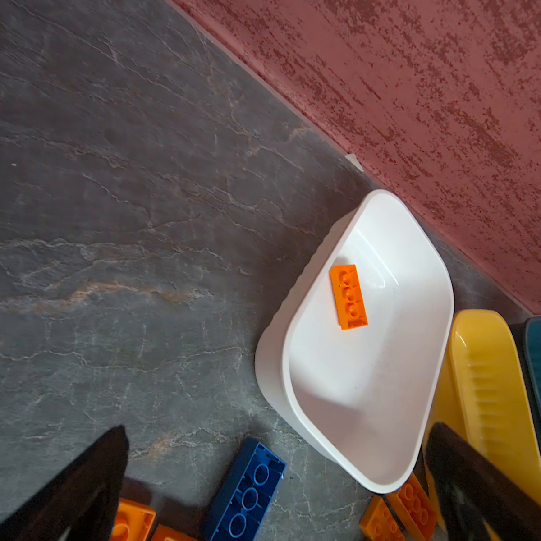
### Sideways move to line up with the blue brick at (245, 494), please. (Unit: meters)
0.022 to the left

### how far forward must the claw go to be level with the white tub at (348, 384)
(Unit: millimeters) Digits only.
169

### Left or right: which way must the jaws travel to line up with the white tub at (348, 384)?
right

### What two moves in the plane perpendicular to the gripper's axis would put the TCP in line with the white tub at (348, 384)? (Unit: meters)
0.076 to the right, then 0.154 down

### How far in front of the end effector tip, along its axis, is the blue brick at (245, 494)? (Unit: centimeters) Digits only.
7.0

